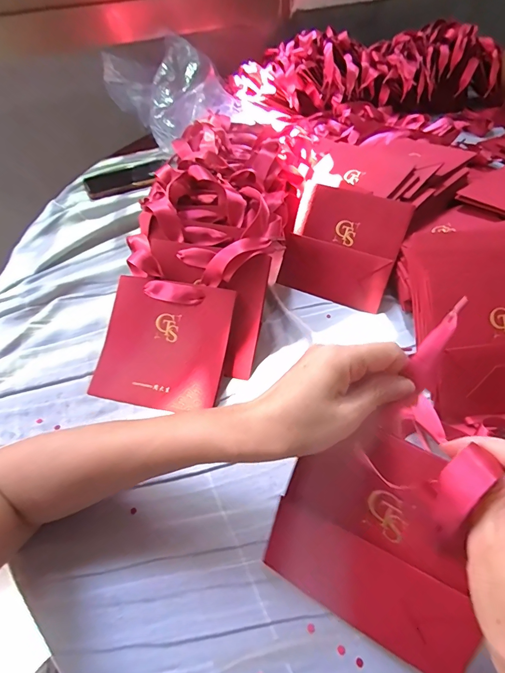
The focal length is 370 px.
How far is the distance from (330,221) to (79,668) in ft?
1.634

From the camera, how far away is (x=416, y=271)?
405 mm

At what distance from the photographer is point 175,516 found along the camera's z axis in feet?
1.043

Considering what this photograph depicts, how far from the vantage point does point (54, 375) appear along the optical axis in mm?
412

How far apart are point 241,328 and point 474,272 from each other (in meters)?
0.246

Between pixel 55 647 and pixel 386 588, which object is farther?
pixel 55 647

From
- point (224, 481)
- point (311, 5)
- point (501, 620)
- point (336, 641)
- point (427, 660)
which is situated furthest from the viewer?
point (311, 5)

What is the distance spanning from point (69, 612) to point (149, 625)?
0.204 feet

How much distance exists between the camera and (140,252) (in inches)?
16.42

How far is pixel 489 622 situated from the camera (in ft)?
0.600

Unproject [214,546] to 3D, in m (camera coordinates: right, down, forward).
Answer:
(-0.031, 0.173, 0.304)

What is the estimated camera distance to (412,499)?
0.768 feet

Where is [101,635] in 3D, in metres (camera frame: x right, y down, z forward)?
(-0.110, 0.217, 0.269)

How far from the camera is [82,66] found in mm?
799

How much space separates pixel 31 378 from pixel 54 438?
0.165m

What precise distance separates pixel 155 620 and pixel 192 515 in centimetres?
7.4

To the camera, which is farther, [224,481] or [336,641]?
[224,481]

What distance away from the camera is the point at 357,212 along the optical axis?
47.5 centimetres

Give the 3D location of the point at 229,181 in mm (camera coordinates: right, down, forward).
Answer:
(-28, -190, 454)

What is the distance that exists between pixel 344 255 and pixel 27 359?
406 millimetres

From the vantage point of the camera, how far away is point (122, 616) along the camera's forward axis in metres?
0.276

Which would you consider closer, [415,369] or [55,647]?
[415,369]

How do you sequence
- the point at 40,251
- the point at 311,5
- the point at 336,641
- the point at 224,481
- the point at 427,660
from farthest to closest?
the point at 311,5, the point at 40,251, the point at 224,481, the point at 336,641, the point at 427,660
